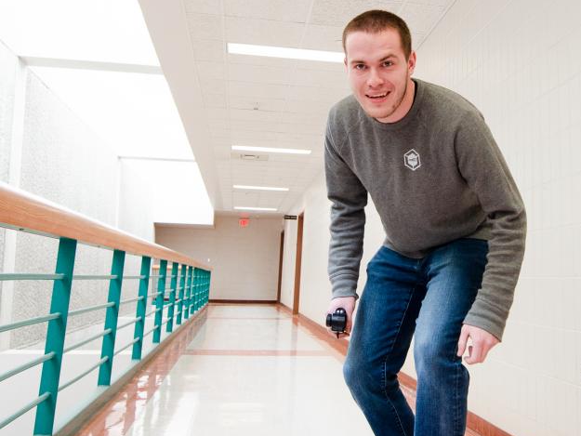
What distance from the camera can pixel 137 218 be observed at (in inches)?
395

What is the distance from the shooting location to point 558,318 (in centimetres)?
227

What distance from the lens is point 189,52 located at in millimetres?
4399

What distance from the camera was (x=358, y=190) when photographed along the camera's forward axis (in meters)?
1.59

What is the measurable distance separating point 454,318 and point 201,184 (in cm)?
1099

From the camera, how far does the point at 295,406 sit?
282 centimetres

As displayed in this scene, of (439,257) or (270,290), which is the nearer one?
(439,257)

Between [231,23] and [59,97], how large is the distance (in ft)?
8.66

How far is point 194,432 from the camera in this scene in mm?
2158

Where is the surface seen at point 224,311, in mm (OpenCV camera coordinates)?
(-1520, 2040, 11410)

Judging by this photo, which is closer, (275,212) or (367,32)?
(367,32)

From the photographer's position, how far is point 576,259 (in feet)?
7.19

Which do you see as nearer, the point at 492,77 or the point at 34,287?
the point at 492,77

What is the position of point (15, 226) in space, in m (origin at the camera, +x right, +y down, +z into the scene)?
(-0.74, 0.02, 1.33)

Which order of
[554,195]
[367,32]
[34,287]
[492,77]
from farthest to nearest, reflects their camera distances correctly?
[34,287] → [492,77] → [554,195] → [367,32]

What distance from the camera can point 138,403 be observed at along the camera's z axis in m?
2.52

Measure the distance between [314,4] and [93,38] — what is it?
2.20 m

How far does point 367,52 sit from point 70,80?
5.52 m

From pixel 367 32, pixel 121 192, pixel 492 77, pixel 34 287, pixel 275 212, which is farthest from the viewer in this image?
pixel 275 212

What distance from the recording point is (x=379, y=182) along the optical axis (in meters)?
1.42

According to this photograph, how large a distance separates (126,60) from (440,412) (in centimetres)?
460

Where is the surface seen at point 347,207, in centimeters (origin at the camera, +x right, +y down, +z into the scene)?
(14, -3, 160)

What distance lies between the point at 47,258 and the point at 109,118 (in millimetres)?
2912
